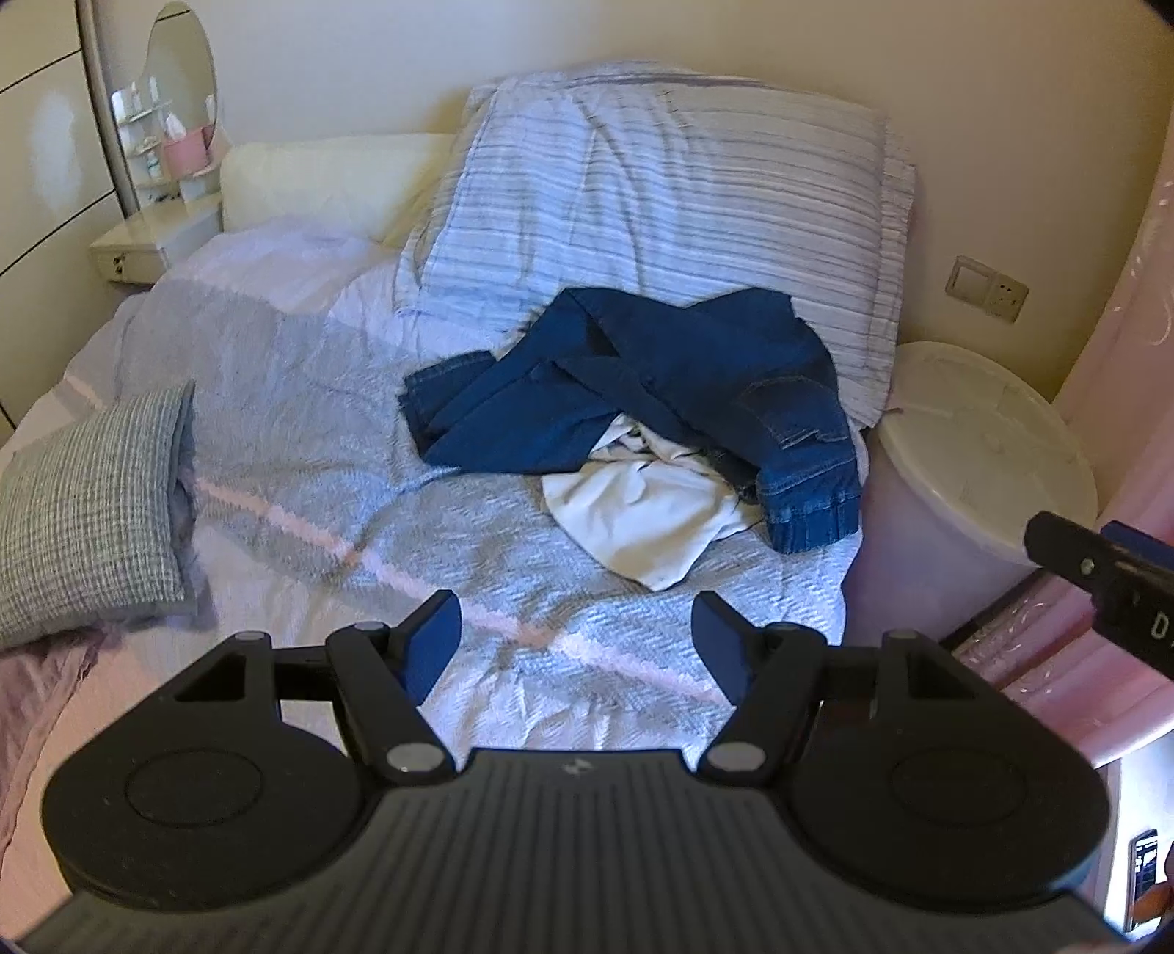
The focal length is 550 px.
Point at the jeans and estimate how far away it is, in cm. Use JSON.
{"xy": [646, 374], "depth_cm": 68.0}
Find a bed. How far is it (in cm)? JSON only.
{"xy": [310, 412], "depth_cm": 72.1}
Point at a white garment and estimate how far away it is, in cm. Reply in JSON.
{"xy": [646, 525], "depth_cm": 59.2}
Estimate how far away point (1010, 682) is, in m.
0.678
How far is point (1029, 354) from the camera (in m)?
0.833
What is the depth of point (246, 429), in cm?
70.8
